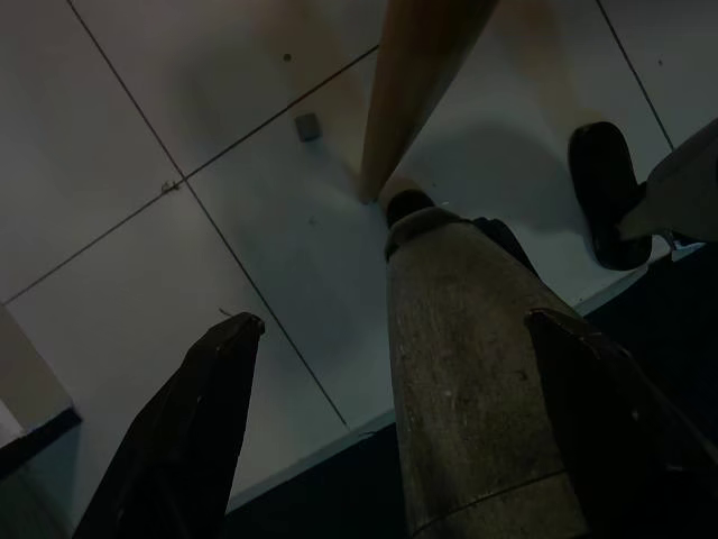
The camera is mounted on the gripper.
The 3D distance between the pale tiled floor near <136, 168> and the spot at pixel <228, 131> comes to 14 cm.
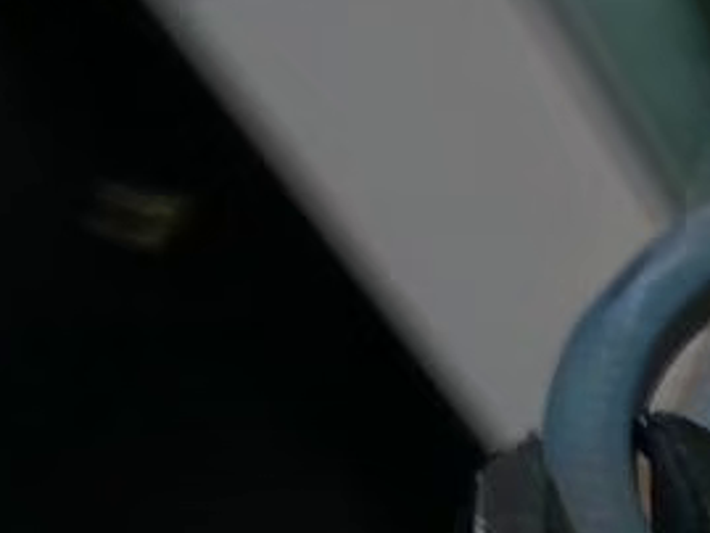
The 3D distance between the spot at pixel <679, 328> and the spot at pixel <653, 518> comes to 2 cm.
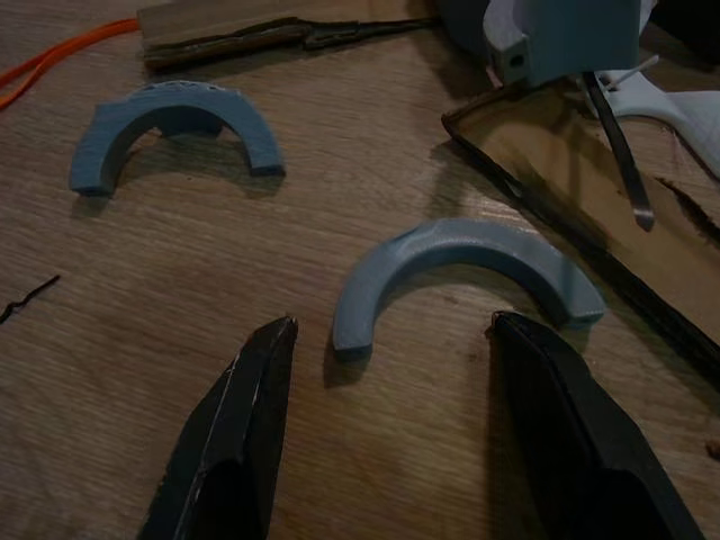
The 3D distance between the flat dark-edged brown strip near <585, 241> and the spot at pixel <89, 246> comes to 14 cm.
